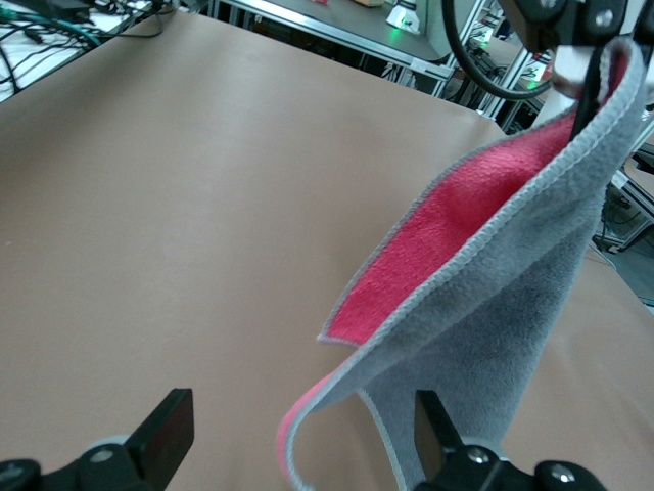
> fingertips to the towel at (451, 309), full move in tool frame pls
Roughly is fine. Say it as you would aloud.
Seventy millimetres to the right, then thirty millimetres up, then thirty-six millimetres forward.
